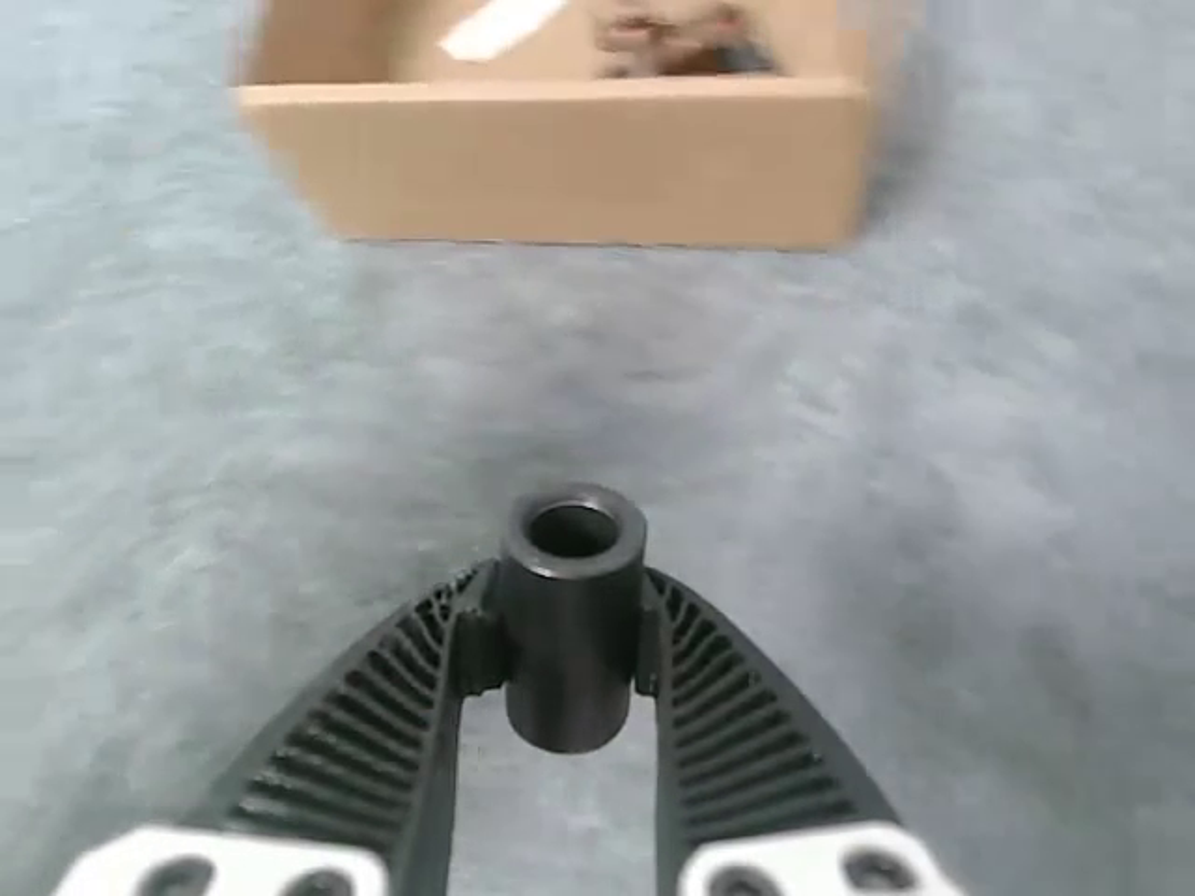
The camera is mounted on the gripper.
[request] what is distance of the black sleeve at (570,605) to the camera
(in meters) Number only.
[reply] 0.11
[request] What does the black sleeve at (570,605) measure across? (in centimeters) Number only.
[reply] 2
